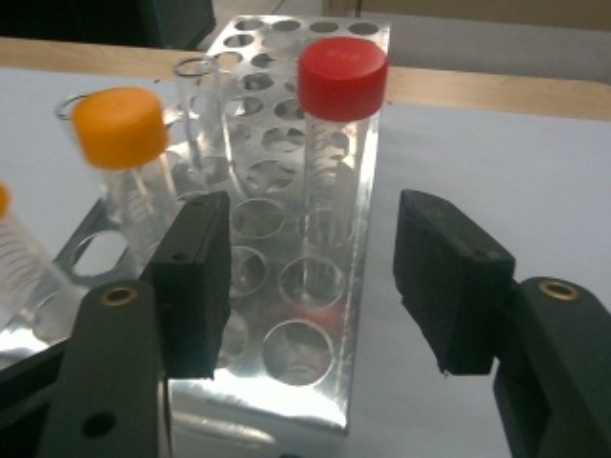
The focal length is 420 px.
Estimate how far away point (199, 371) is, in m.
0.08
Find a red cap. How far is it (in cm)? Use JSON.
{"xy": [342, 62], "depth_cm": 9.5}
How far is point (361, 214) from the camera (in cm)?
14.6
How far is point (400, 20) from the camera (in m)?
2.13
